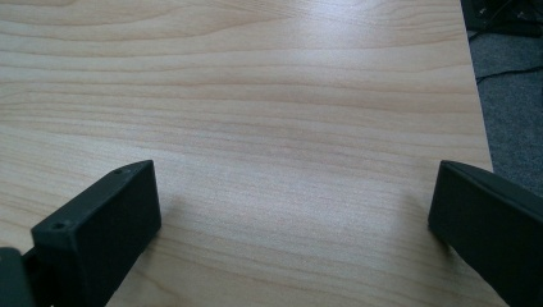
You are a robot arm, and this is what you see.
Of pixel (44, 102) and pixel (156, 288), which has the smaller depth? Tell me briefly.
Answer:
Pixel (156, 288).
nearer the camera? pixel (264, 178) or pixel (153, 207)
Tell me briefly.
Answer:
Should be pixel (153, 207).
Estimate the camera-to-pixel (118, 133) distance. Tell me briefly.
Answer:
Roughly 11.4 cm.
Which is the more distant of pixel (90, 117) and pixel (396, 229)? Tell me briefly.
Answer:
Pixel (90, 117) is more distant.
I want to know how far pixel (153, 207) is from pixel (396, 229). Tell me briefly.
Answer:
Close to 8.0 cm.
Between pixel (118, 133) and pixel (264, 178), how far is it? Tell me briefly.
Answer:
6.3 cm
